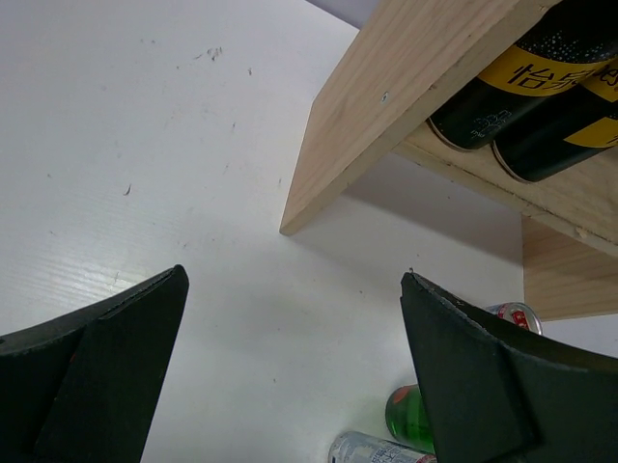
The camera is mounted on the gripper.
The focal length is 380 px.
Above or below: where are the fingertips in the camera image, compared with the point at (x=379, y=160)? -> below
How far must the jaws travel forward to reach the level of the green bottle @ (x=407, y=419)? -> 1.7 cm
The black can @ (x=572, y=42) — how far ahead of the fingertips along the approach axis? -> 10.5 cm
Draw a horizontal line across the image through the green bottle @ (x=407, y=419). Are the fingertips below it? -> no
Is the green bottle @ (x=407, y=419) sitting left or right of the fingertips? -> right
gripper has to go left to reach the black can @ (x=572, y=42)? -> no
